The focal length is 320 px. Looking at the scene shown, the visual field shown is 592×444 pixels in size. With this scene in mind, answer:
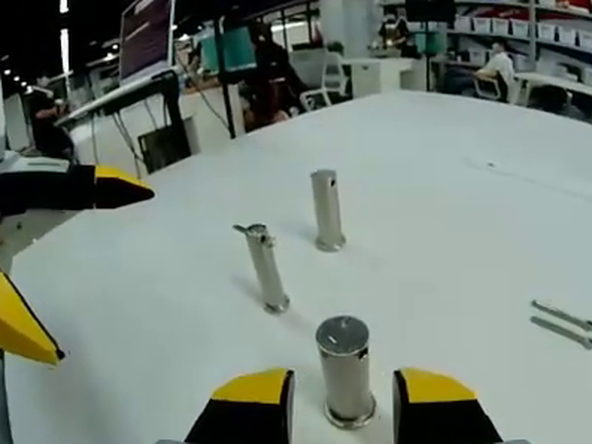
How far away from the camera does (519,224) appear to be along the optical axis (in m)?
0.249

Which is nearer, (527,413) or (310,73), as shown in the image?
(527,413)

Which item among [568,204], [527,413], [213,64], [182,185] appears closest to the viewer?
[527,413]

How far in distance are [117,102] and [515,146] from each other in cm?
81.1

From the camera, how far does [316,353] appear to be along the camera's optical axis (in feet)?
0.575

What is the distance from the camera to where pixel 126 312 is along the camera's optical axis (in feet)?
0.749

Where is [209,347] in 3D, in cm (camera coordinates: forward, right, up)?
(19.0, -5.8, -8.1)

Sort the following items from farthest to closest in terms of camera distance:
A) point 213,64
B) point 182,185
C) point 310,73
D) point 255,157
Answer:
1. point 310,73
2. point 213,64
3. point 255,157
4. point 182,185

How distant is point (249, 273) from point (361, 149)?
11.95 inches

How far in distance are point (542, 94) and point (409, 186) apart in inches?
148.42

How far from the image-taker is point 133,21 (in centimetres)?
65.4

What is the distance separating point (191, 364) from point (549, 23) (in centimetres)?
545.7

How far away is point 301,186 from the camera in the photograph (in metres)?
0.381

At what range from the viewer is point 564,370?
0.119 m

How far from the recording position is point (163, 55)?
57.8 centimetres

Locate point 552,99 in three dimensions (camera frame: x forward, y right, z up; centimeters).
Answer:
(252.6, 285.8, 145.2)

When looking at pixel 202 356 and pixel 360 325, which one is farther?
pixel 202 356

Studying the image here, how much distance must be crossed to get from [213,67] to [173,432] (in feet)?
6.341

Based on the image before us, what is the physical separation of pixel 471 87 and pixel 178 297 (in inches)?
179.67

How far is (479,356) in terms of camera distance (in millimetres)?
148

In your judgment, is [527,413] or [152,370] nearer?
[527,413]

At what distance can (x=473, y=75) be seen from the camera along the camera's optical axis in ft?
11.097

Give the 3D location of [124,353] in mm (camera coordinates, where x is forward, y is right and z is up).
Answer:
(190, -125, -92)
